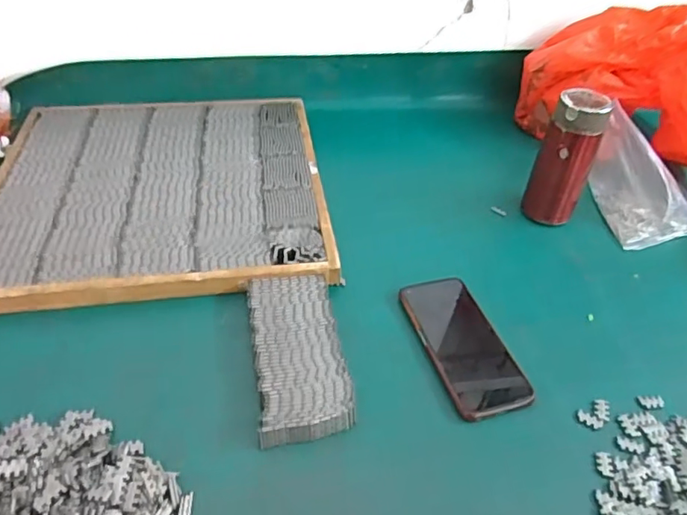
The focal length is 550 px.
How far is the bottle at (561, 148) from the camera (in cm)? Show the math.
Opposite edges: (590, 89), (539, 223)
Real size across the view ~ 17.8 cm
Size in pixels = sqrt((590 - 539)**2 + (223 - 89)**2) = 143 px
Depth = focal length * real size / size in pixels = 550 * 17.8 / 143 = 68.5 cm
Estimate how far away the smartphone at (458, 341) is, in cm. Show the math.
Opposite edges: (432, 281), (501, 413)
Real size across the view ~ 14.9 cm
Size in pixels = sqrt((501 - 432)**2 + (413 - 281)**2) = 149 px
Depth = focal length * real size / size in pixels = 550 * 14.9 / 149 = 55.0 cm
